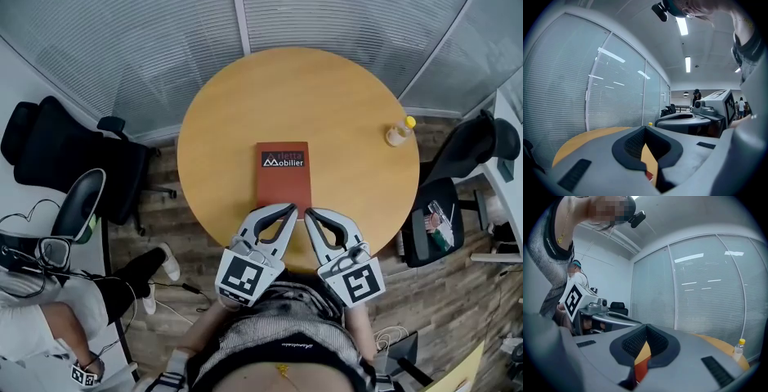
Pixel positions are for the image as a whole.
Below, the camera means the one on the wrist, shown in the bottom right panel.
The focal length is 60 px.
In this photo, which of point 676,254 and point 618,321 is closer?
point 618,321

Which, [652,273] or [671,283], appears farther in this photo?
[652,273]

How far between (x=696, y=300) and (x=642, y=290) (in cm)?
102.7

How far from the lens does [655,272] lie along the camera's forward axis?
3.734 feet

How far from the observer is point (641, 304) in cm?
122.4

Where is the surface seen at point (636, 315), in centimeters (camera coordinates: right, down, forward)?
(-22.4, 48.6, 125.1)

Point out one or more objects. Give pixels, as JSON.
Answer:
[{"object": "book", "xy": [641, 368]}]

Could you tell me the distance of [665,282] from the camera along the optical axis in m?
0.97

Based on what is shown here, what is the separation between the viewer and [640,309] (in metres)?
1.21

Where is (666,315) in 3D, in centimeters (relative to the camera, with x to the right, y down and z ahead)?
(31.4, 34.2, 86.3)

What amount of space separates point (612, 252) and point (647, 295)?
1.57m

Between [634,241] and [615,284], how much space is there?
171.3 centimetres

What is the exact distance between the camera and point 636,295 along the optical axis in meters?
1.37

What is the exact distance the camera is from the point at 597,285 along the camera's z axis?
103.9cm

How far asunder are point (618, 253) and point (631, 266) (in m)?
0.56

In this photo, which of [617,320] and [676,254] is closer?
[617,320]

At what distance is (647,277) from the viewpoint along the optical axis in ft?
4.07

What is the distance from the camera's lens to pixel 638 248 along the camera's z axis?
145.1 cm
